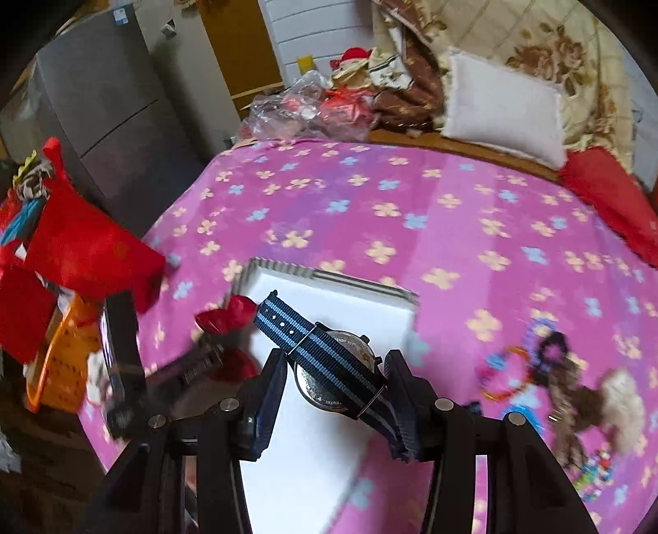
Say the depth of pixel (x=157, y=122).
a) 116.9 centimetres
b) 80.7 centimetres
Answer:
b
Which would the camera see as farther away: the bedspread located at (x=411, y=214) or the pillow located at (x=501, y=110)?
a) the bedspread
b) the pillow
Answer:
b
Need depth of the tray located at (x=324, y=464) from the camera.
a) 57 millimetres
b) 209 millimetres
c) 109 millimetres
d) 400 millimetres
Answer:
b
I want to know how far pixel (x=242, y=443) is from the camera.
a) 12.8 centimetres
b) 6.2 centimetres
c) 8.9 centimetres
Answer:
b
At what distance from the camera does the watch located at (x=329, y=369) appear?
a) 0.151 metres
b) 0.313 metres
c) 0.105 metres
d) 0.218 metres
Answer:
c
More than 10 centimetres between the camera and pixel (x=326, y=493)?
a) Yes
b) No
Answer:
a
